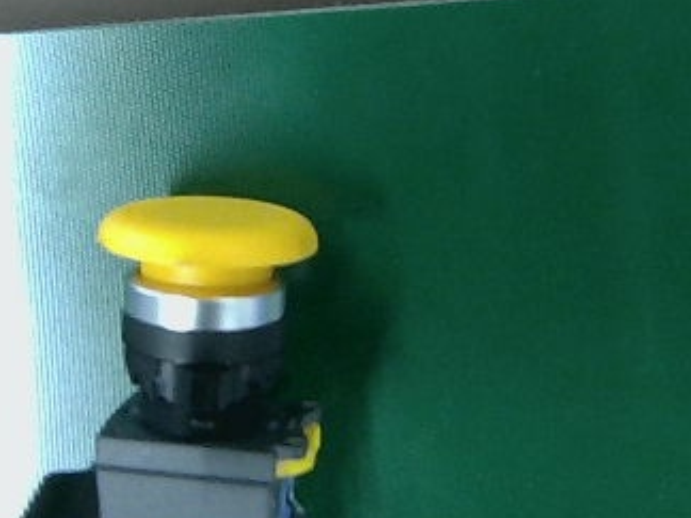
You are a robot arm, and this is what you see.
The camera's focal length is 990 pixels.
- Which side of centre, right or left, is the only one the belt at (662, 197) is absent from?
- left
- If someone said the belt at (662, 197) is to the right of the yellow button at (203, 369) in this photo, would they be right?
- yes
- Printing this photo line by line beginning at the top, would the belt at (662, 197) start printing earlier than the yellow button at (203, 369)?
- yes
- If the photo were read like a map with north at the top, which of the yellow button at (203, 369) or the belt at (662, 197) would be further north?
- the belt
